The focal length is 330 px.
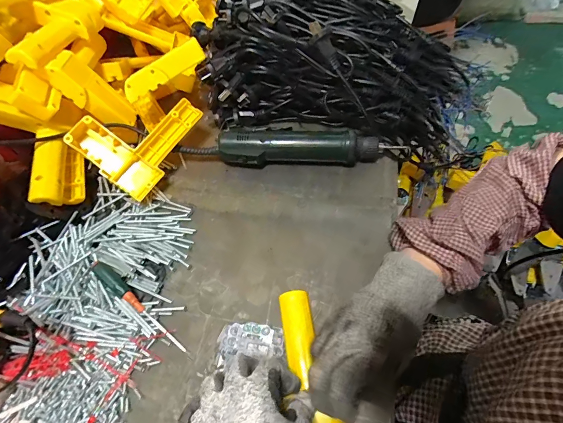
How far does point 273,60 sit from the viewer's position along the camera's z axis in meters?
0.441

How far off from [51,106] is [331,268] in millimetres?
375

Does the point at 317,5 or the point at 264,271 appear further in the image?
the point at 317,5

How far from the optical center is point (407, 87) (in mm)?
471

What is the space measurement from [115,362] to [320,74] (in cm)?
41.4

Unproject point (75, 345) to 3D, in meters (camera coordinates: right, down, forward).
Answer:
(-0.209, 0.136, 0.327)

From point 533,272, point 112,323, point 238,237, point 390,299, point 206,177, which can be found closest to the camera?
point 390,299

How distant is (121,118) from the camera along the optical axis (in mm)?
433

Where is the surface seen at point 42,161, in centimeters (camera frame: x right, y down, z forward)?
(-28.6, -6.0, 38.9)

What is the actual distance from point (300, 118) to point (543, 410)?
41.2 cm

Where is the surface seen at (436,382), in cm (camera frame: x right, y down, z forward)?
(20.2, 22.2, 41.9)

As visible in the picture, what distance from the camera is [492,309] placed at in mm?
1083

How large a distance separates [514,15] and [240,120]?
1.861m

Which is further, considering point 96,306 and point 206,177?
point 206,177

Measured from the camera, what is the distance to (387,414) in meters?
0.295

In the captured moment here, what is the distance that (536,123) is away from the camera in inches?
56.26

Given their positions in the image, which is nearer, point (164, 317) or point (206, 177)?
point (164, 317)

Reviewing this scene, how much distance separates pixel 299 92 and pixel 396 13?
0.190 metres

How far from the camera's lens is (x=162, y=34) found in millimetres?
515

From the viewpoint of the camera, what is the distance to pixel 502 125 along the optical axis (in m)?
1.493

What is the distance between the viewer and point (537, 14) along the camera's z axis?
1.626 metres

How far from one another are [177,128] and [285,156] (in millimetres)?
148

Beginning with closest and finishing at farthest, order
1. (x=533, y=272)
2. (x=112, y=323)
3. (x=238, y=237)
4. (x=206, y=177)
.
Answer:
(x=112, y=323), (x=238, y=237), (x=206, y=177), (x=533, y=272)
